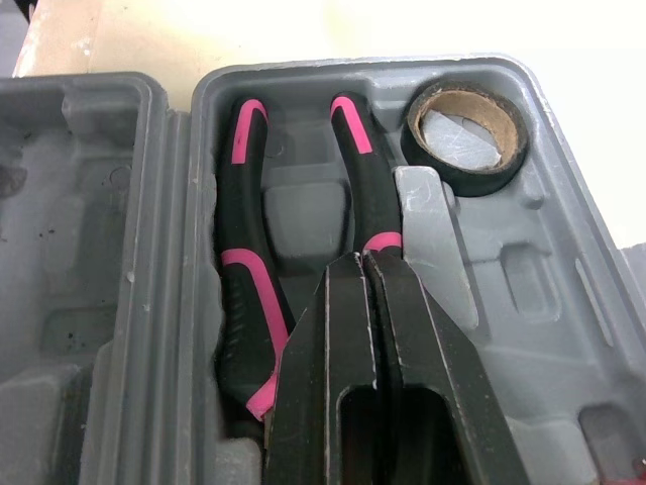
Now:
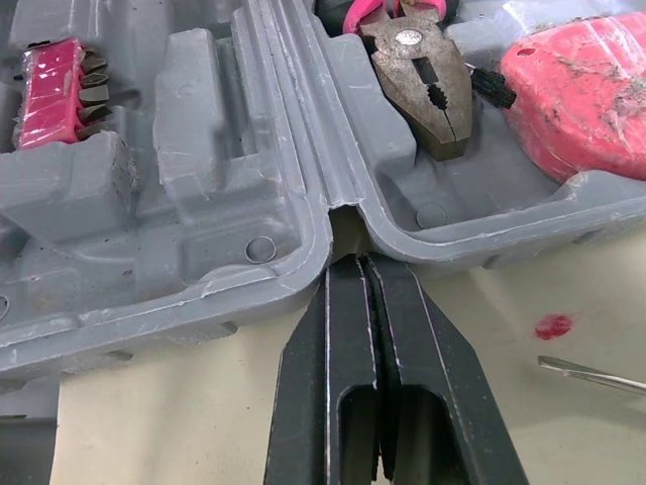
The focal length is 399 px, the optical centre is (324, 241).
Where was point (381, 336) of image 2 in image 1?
on the gripper
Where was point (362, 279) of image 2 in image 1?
on the gripper
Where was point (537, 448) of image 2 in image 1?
out of view
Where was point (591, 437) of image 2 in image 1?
out of view
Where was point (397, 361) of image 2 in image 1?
on the gripper
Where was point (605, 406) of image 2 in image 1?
out of view
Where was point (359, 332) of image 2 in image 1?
on the gripper
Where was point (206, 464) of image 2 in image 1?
out of view
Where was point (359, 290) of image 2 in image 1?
on the gripper
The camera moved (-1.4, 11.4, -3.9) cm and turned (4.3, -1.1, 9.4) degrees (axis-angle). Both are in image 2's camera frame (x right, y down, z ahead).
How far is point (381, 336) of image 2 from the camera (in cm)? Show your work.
Same point in image 1: it moves with the camera, so can't triangulate
Depth by eye ≈ 6.7 cm
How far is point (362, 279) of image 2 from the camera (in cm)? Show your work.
Same point in image 1: it moves with the camera, so can't triangulate
Depth by eye ≈ 8.1 cm
